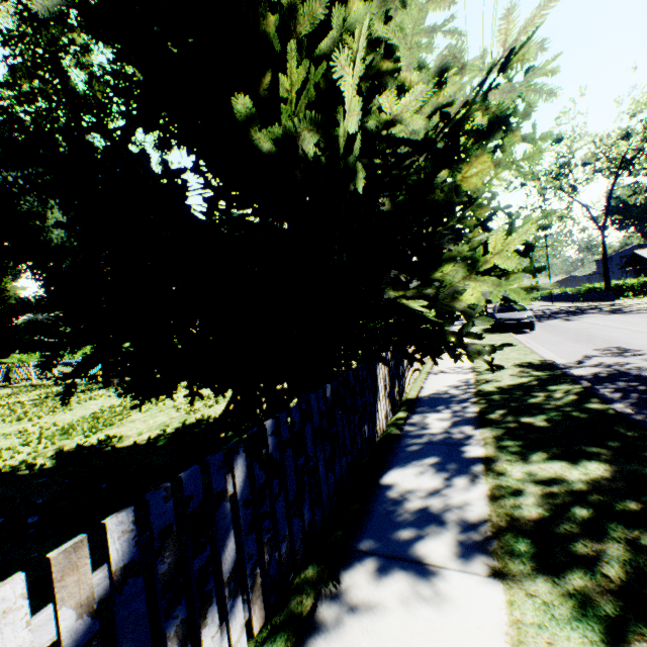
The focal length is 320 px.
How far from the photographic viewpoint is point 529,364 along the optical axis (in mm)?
8898

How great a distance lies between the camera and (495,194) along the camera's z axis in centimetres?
516

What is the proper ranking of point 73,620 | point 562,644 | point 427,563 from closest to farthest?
point 73,620 → point 562,644 → point 427,563

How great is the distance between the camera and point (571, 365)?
8.70 metres

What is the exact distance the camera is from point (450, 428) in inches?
198

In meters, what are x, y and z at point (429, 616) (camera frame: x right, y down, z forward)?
(0.66, 1.83, 2.03)

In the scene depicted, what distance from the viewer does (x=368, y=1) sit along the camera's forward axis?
4098mm

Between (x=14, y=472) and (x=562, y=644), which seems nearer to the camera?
(x=562, y=644)

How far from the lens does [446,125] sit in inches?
120

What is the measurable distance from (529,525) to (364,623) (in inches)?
64.1

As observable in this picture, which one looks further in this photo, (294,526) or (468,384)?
(468,384)

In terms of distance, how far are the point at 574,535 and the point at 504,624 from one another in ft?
3.60

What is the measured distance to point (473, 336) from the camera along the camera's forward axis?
334 centimetres

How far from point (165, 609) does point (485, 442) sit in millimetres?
4105

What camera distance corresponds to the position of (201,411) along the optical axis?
8273 mm

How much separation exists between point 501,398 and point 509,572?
175 inches

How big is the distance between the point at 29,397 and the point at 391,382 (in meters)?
16.4

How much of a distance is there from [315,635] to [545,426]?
424 cm

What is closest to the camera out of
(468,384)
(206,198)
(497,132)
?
(497,132)

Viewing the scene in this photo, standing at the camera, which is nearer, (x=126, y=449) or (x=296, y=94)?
(x=296, y=94)

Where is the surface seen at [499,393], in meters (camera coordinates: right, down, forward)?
(3.55, 1.41, 6.50)

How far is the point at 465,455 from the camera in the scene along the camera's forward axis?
4.09 meters

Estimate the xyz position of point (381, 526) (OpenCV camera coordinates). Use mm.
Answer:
(526, 1833, 2926)
